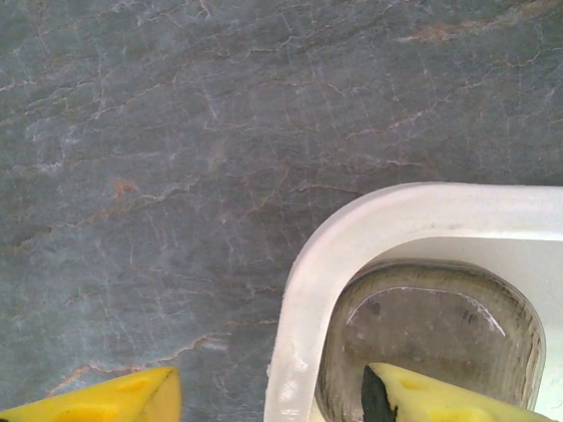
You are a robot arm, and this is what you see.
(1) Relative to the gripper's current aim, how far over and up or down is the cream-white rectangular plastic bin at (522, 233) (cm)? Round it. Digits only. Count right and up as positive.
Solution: (7, 3)
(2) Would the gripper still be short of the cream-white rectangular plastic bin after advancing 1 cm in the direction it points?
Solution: yes
